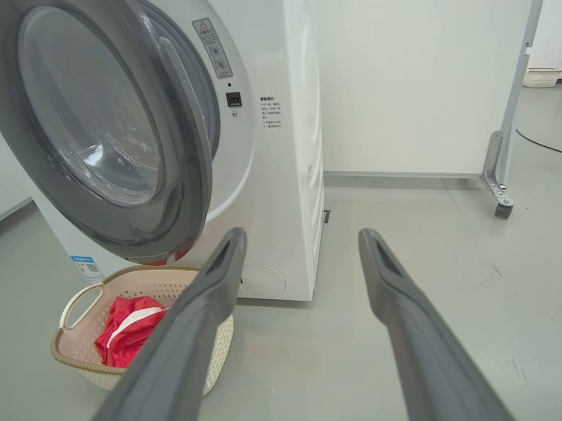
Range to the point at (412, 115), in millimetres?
About 901 millimetres from the camera.
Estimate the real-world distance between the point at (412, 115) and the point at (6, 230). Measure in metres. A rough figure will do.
I'd say 1.53 metres.
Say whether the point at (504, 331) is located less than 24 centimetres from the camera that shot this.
No.
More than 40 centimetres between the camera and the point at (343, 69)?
Yes.
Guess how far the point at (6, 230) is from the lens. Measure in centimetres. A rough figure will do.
Maybe 110 centimetres.
